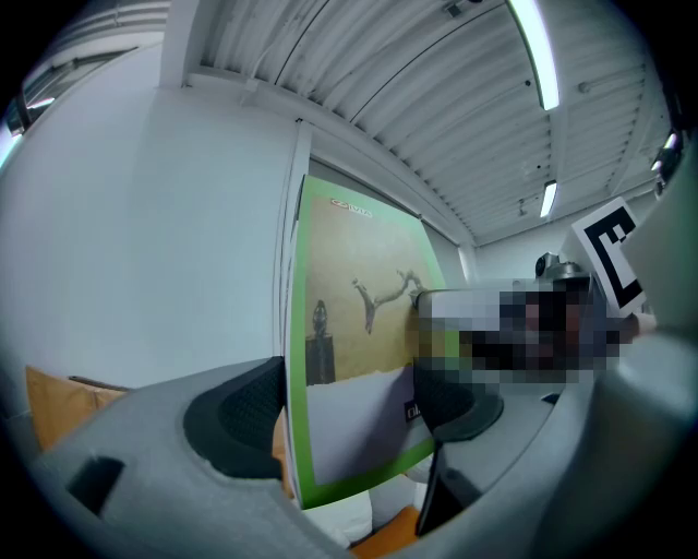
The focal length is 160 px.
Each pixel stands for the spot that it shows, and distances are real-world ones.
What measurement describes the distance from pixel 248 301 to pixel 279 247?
0.904ft

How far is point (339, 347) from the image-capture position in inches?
3.26

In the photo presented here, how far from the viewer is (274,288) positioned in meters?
0.654

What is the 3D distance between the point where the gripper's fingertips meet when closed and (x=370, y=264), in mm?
62

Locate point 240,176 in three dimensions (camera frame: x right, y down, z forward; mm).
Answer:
(-537, -498, 654)

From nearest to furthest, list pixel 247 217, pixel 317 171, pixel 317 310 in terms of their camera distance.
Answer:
pixel 317 310 < pixel 247 217 < pixel 317 171

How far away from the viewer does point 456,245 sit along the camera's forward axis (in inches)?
126.36

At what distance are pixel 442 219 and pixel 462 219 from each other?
929mm

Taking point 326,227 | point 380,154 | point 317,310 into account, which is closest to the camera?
point 317,310

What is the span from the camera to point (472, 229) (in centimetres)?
324.0

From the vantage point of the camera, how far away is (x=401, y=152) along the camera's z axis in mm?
1534

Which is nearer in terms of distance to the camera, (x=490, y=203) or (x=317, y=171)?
(x=317, y=171)

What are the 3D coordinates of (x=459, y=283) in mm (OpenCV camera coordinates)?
(2070, 121, 2753)

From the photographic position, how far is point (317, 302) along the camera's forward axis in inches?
3.55

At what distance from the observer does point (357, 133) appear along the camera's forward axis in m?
1.242

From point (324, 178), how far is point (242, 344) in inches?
51.42

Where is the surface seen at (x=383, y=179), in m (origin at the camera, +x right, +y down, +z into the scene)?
(0.366, -1.044, 1.599)

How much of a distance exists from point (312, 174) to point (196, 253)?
1043mm

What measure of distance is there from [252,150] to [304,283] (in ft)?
3.551

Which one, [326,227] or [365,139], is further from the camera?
[365,139]

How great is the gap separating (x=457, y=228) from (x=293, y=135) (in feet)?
10.279

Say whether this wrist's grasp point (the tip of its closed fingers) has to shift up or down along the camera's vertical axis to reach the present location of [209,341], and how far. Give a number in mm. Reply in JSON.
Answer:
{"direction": "down", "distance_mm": 175}

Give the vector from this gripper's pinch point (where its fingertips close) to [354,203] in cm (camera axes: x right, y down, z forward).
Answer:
(-0.3, -11.3, 1.8)

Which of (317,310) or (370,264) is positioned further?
(370,264)

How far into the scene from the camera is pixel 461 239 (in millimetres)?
3129

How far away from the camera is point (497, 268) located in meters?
3.227

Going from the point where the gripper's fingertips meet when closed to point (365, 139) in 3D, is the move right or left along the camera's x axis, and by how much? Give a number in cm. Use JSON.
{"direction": "right", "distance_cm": 15.2}
